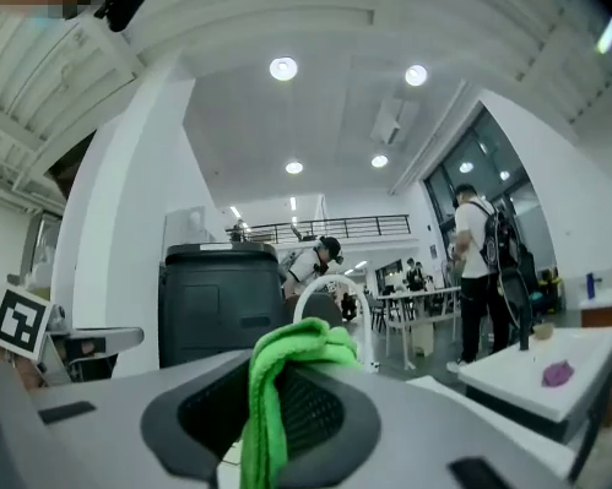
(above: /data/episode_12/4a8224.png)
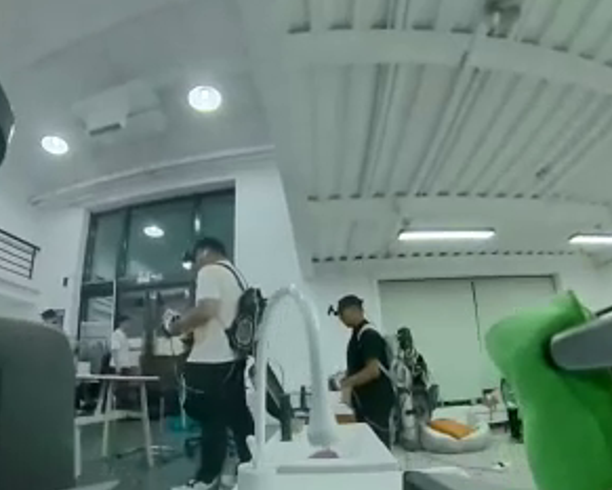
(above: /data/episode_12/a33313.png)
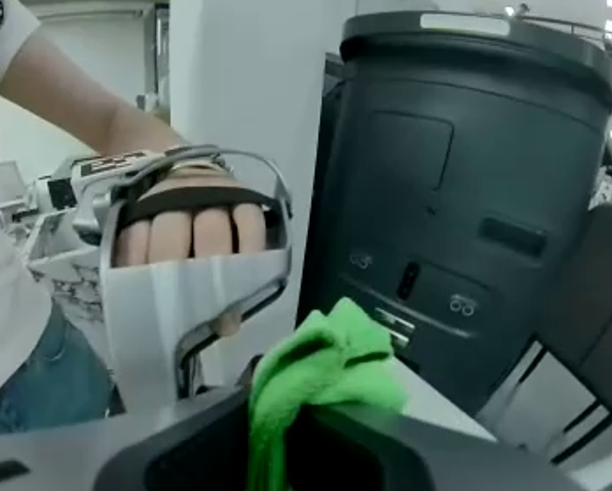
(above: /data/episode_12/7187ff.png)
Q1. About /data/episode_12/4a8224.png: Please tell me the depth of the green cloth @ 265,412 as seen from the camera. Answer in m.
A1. 0.08 meters

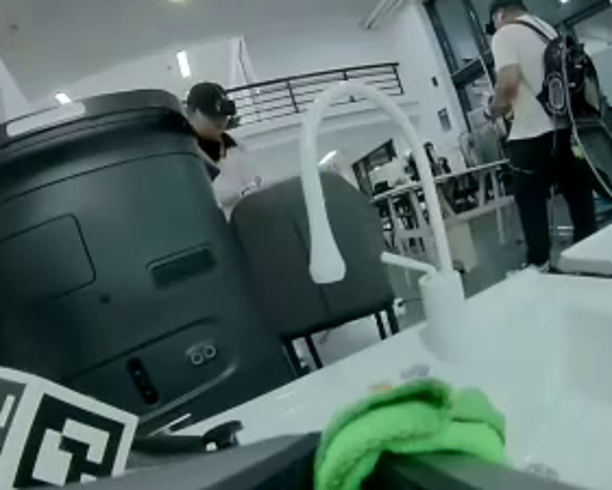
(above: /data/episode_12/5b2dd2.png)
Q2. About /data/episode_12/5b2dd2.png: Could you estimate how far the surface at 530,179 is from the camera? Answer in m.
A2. 1.47 meters

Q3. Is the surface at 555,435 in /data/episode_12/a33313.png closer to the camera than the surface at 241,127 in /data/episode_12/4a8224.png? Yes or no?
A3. Yes

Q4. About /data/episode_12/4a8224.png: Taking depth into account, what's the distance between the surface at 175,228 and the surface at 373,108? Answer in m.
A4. 5.04 meters

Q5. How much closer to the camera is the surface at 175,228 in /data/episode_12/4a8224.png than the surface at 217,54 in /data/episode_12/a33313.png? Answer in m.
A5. 2.20 meters

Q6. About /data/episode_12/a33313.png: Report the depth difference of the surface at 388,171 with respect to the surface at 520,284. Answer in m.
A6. -2.05 meters

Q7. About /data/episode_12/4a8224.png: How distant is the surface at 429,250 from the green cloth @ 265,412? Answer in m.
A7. 6.52 meters

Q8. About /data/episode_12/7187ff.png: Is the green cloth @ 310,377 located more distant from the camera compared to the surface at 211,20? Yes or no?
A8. No

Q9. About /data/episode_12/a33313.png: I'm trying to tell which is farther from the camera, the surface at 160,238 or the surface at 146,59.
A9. The surface at 160,238

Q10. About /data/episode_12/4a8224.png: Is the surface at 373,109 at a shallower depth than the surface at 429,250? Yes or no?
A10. Yes

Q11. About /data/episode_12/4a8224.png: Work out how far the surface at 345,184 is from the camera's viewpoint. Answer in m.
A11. 6.44 meters

